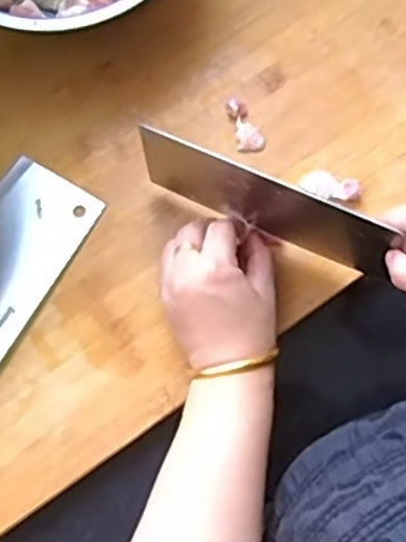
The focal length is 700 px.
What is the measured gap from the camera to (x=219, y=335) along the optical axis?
0.419 meters

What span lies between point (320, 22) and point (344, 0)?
0.086 feet

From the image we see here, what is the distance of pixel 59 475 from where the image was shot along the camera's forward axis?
468 millimetres

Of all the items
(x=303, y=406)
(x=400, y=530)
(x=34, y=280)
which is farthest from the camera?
(x=303, y=406)

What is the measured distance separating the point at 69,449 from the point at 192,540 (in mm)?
150

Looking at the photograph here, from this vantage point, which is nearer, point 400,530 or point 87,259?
point 400,530

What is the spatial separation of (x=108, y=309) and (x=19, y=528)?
15.4 centimetres

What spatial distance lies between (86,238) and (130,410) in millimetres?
124

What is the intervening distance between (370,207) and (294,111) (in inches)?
3.50

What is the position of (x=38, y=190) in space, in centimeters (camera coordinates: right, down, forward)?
(-11.8, -5.8, 50.3)

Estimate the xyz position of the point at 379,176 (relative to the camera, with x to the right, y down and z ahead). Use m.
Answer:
(0.127, -0.068, 0.496)

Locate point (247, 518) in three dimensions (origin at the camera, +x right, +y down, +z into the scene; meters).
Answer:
(0.023, 0.126, 0.365)

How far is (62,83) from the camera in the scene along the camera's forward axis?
0.528m

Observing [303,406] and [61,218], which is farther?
[303,406]

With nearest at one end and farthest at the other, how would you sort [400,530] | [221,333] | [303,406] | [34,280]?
[400,530] → [221,333] → [34,280] → [303,406]

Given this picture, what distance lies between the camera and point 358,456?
0.338 m

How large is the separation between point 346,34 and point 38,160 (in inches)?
9.79

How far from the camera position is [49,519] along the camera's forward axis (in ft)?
1.558

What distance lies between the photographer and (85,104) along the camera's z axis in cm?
52.2

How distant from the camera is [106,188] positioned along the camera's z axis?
0.504 metres

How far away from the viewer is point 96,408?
1.560ft

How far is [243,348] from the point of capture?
42.3cm
